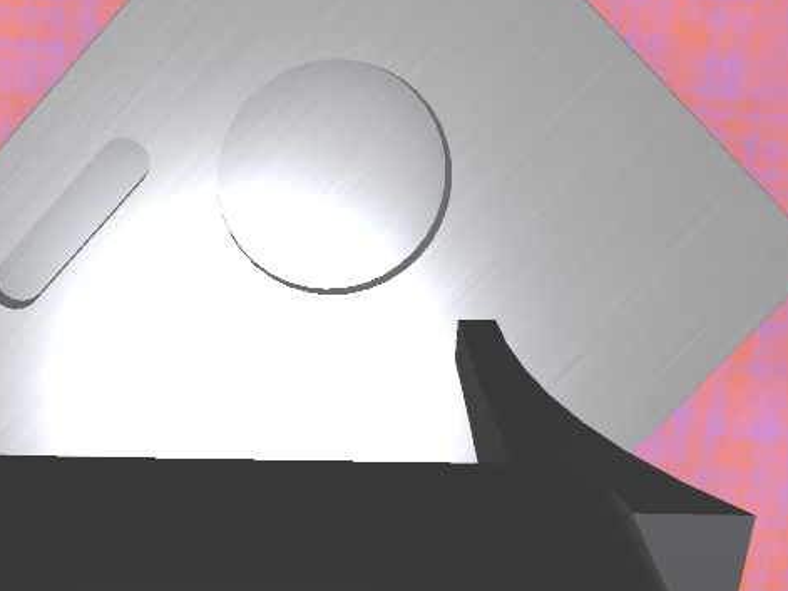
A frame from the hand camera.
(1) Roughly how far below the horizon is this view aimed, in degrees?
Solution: 71
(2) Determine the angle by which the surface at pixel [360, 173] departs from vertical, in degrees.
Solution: 90
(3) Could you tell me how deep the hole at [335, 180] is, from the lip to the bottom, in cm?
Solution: 0.6
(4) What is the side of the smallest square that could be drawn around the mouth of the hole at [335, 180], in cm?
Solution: 5.0
